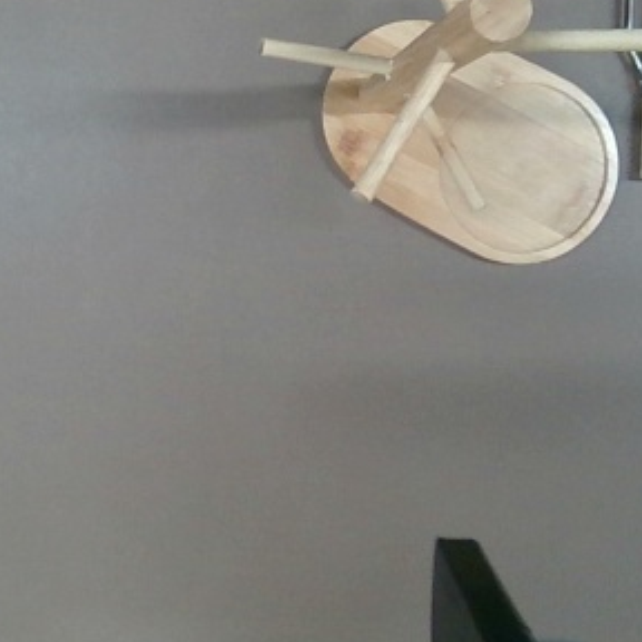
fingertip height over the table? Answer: 0.464 m
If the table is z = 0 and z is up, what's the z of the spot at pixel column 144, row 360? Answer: 0.000 m
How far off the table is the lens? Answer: 0.623 m
